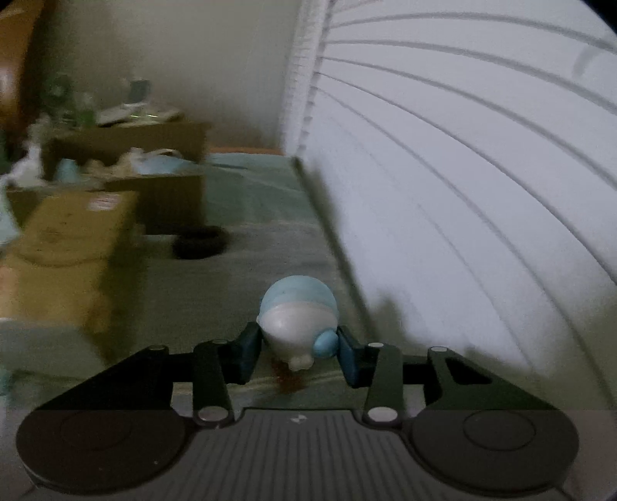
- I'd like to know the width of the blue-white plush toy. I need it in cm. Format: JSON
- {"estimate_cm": 3.9}
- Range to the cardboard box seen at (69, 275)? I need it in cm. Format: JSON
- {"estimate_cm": 11.9}
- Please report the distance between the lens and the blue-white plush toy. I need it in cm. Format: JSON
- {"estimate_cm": 13.0}
